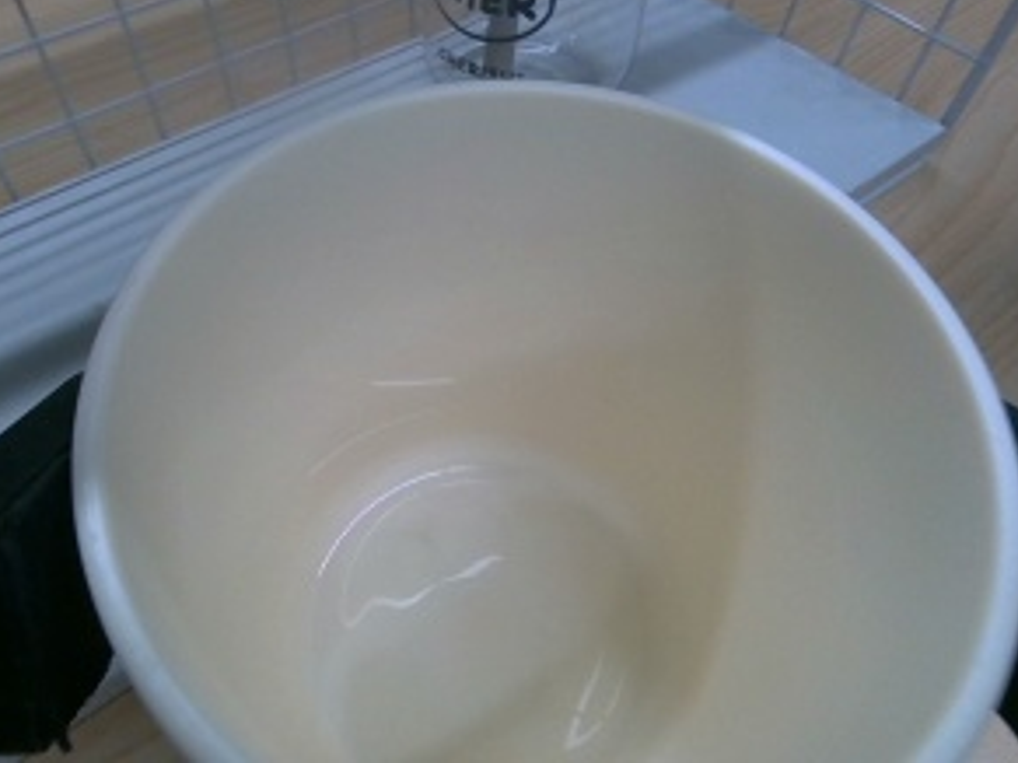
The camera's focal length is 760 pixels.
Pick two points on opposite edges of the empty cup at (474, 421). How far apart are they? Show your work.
Physical size: about 8.4 cm
Edge pixels: (78, 421), (1005, 421)
Size in the image = 1005 - 78 = 927 px
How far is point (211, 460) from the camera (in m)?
0.09
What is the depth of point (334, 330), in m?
0.11
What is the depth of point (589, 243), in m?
0.10
